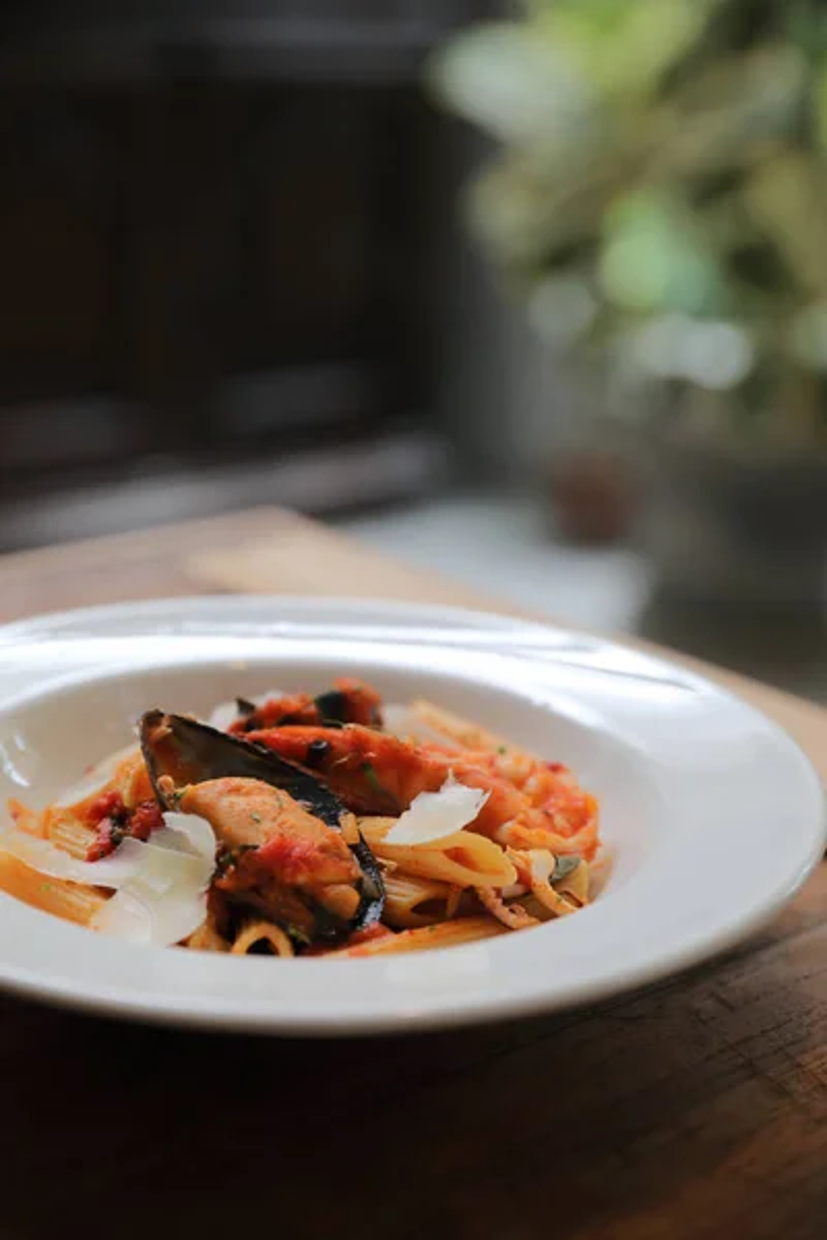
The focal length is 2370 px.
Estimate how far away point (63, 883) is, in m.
0.624
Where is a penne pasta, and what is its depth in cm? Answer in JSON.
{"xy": [424, 939], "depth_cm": 61.2}
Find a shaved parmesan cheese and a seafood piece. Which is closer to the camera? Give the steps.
Shaved parmesan cheese: pixel (158, 900), depth ≈ 60.3 cm
Seafood piece: pixel (426, 767), depth ≈ 66.7 cm
Compare the depths: 60.3 < 66.7
Closer to the camera: shaved parmesan cheese
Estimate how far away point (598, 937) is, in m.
0.573
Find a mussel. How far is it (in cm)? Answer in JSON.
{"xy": [257, 763], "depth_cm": 65.2}
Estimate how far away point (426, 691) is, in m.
0.781
